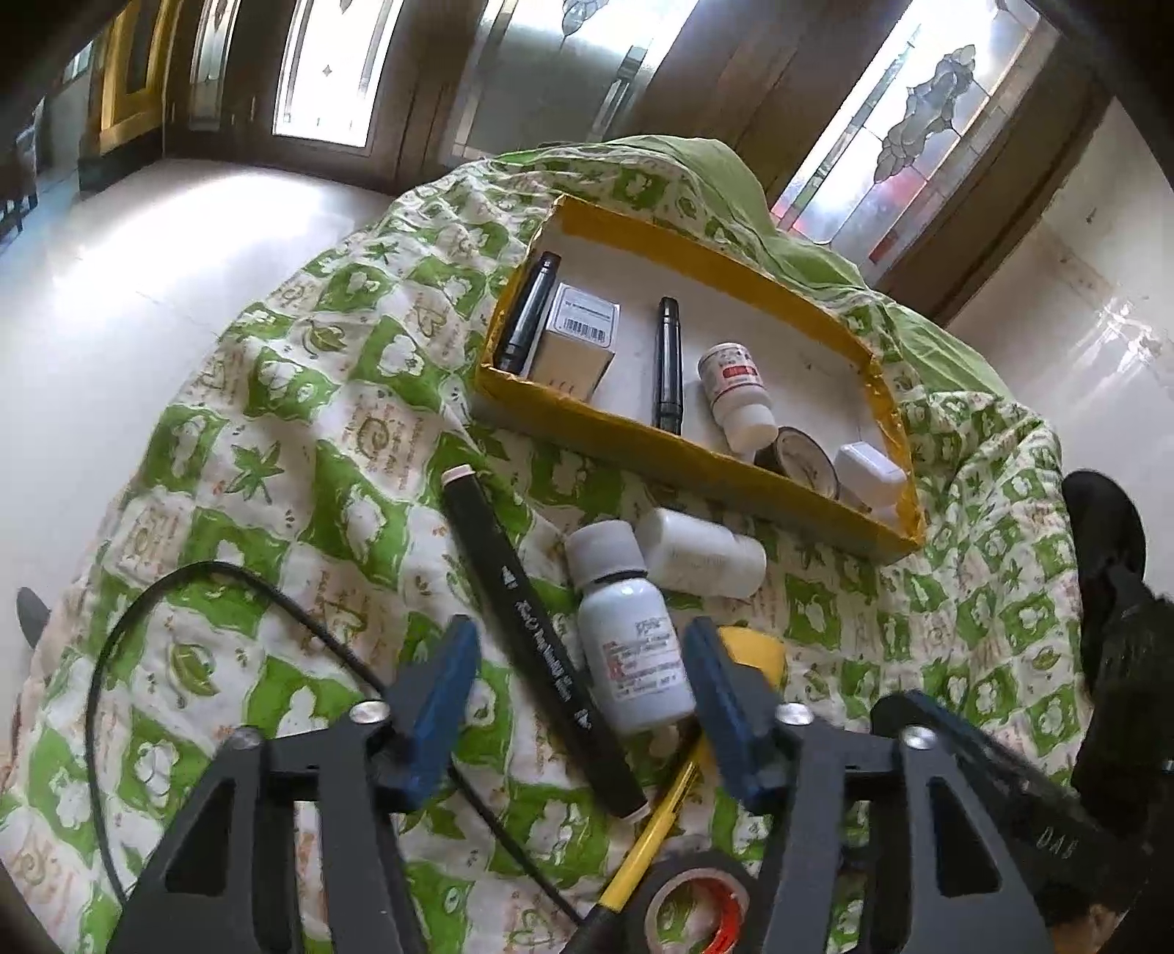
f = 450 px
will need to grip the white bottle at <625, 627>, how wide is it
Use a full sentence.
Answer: The span of the white bottle at <625, 627> from edge to edge is 1.3 inches.
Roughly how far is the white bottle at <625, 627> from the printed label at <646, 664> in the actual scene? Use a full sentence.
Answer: The direct distance between the white bottle at <625, 627> and the printed label at <646, 664> works out to 0.6 inches.
